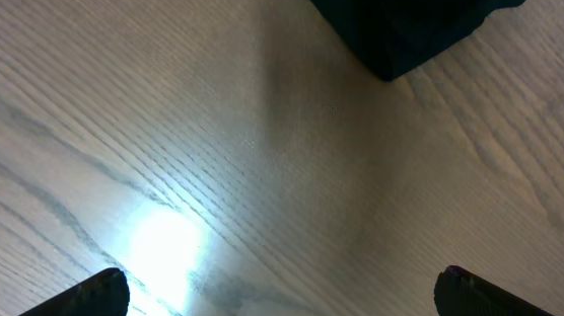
Query: The black garment at pixel x=399, y=22 — how far ahead of the fingertips along the approach axis? Answer in a sentence.
Result: The fingertips would draw level with the black garment at pixel x=399, y=22 after a forward move of 18.6 cm.
Query: Sideways, where's the black garment at pixel x=399, y=22 compared to the fingertips? Answer in a sentence.
Result: The lateral shift required before the jaws line up with the black garment at pixel x=399, y=22 is 8.3 cm to the right.
